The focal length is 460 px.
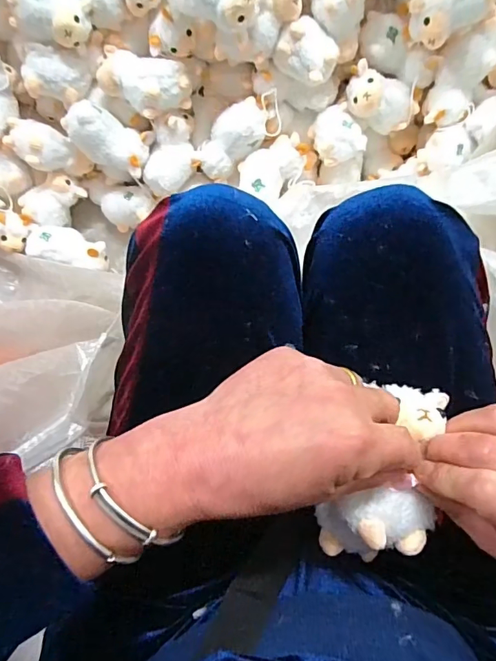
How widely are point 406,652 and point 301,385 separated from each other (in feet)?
0.610

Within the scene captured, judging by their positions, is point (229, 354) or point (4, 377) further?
point (4, 377)

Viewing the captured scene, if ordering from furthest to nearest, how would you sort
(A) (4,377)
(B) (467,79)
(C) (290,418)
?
1. (B) (467,79)
2. (A) (4,377)
3. (C) (290,418)

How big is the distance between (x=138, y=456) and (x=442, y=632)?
0.780 feet

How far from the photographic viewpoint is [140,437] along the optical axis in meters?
0.228

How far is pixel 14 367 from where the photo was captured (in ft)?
1.716

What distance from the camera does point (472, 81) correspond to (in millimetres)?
616

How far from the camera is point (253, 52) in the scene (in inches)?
23.82

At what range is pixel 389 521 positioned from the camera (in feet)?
0.897

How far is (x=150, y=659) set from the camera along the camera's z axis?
0.309 metres

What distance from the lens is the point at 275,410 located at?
225 mm

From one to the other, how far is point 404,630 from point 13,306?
0.490 metres

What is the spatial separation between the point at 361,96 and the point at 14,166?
0.521 m

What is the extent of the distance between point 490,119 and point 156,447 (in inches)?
25.40

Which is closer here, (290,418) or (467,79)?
(290,418)

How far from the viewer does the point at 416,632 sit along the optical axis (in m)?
0.293

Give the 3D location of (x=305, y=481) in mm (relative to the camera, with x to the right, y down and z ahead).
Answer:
(27, 70, 215)

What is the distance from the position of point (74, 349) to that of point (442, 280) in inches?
19.06

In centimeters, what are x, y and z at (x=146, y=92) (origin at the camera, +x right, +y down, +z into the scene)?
(-13.6, -32.1, 62.4)

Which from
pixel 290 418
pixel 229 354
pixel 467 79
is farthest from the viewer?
pixel 467 79

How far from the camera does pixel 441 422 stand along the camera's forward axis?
0.275 meters

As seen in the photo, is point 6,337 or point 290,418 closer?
point 290,418

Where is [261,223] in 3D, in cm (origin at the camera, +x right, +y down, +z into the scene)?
(0.9, -7.3, 31.6)
